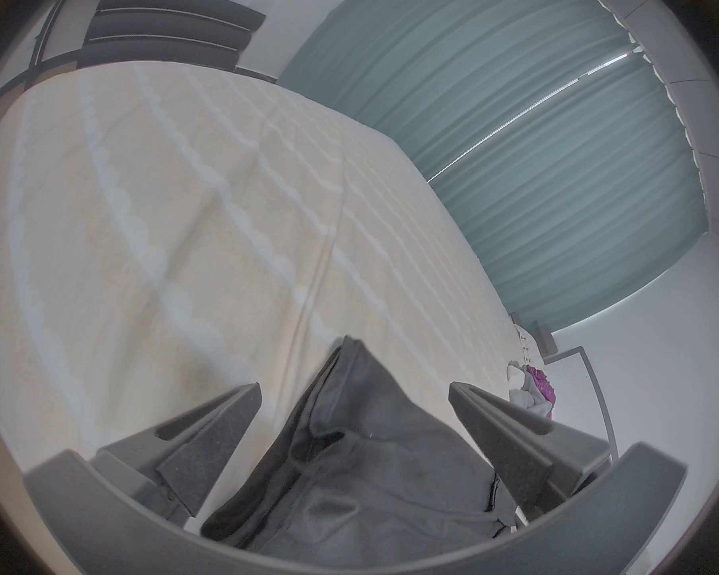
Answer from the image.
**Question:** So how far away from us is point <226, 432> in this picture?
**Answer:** 59 mm

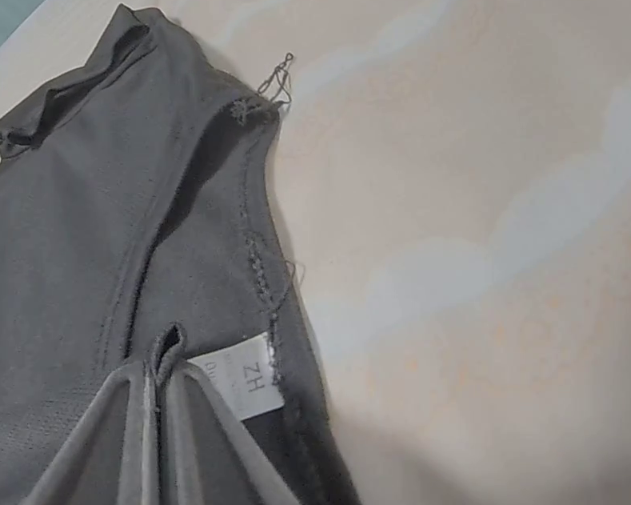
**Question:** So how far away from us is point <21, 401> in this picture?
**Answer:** 123 mm

